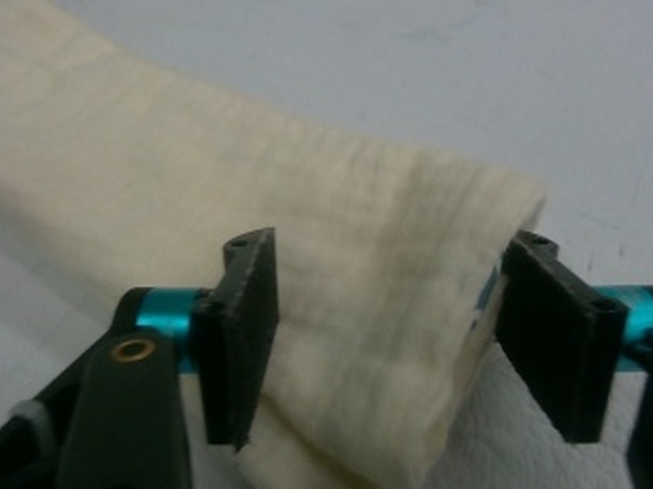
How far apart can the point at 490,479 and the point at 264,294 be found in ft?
0.20

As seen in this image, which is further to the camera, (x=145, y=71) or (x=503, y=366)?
(x=145, y=71)

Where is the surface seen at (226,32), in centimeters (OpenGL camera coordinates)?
(-3.9, 8.3, -18.2)

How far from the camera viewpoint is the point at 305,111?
0.508 feet

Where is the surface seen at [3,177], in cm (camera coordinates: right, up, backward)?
(-7.8, 1.6, -11.2)

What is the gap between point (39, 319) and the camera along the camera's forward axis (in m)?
0.12

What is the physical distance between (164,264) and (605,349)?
0.275 feet

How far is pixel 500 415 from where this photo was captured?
0.10 m

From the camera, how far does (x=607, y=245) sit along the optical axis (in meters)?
0.12

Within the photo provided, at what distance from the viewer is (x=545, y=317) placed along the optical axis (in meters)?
0.07

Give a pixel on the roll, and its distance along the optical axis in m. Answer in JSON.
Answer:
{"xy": [343, 256], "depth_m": 0.094}

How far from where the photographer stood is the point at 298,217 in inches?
3.98

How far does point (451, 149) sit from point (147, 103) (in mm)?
91

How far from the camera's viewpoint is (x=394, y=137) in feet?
0.48

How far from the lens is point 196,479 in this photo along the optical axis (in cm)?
9.2

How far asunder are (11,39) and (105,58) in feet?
0.10

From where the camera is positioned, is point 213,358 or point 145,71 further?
point 145,71

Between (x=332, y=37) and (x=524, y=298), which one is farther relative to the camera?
(x=332, y=37)
